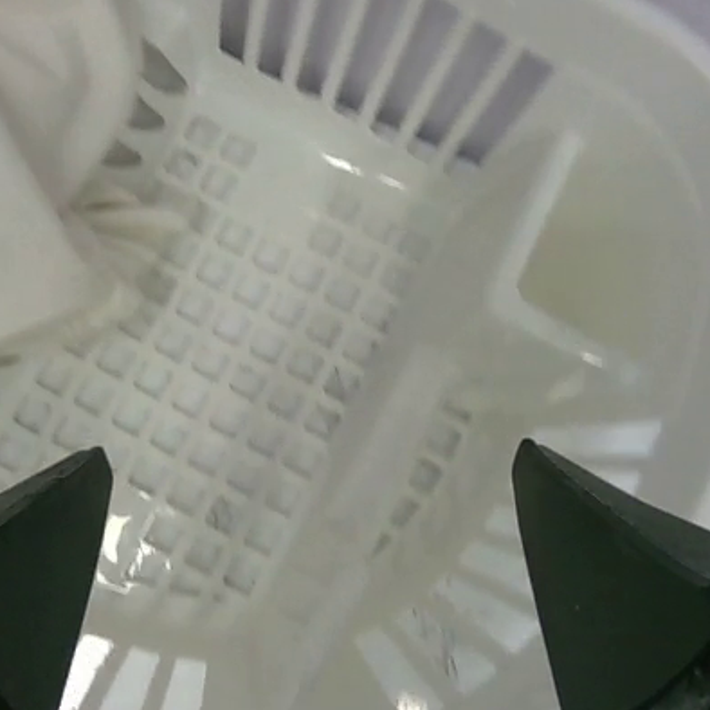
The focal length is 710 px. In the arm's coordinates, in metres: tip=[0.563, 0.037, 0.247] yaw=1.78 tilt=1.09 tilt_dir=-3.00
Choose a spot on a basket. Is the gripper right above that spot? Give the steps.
Basket: pixel (489, 204)
Spot straight below the gripper: (263, 502)
Error right in the picture ≈ 0.104 m
Error up in the picture ≈ 0.139 m
Picture right, in the arm's axes = (cos(yaw), sin(yaw)) = (cos(1.78), sin(1.78)) = (-0.208, 0.978)
Picture up, in the arm's axes = (-sin(yaw), cos(yaw)) = (-0.978, -0.208)
Move = error right × picture right + error up × picture up = 0.104 × (-0.208, 0.978) + 0.139 × (-0.978, -0.208) = (-0.158, 0.073) m
Goal = tip + move = (0.563, 0.037) + (-0.158, 0.073) = (0.405, 0.110) m
Length of the move = √((-0.158)² + 0.073²) = 0.174 m
Lined up (within 0.02 m)? 0.174 ≥ 0.02, so no
